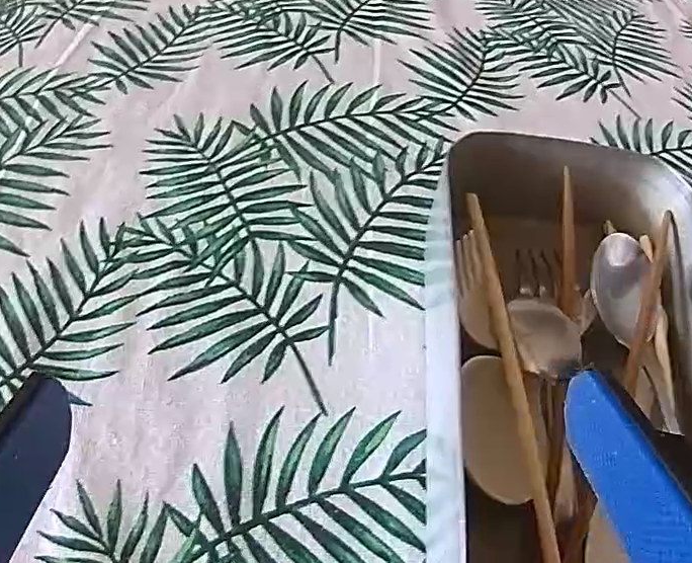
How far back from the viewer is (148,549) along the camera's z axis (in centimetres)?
19.9

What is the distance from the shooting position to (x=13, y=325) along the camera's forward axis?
24.3cm

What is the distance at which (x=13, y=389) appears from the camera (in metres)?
0.23

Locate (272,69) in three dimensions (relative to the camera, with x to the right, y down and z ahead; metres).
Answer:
(-0.045, -0.131, 0.368)

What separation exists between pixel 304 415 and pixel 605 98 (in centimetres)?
29.9

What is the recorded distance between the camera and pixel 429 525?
8.19 inches

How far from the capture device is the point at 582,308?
0.25 meters

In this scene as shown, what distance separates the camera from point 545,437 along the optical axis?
219 millimetres

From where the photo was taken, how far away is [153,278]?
0.27m

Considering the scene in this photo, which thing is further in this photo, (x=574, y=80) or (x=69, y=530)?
(x=574, y=80)

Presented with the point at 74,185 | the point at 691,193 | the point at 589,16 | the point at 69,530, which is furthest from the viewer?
the point at 589,16

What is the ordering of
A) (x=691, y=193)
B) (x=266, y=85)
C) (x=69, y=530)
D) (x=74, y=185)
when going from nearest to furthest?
1. (x=69, y=530)
2. (x=691, y=193)
3. (x=74, y=185)
4. (x=266, y=85)

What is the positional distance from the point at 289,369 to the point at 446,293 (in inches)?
2.88

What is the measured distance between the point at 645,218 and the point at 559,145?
0.06 metres

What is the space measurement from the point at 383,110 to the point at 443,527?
0.25 metres

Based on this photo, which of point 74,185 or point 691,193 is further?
point 74,185

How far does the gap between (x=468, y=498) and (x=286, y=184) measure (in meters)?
0.18

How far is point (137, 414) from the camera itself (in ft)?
0.75

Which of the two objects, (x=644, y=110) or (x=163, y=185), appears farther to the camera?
(x=644, y=110)

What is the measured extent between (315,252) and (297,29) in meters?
0.19

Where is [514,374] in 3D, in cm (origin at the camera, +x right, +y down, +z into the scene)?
(6.2, 3.5, 22.4)

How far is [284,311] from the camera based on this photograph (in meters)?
0.27

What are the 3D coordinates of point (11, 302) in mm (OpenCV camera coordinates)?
(-149, 13, 250)
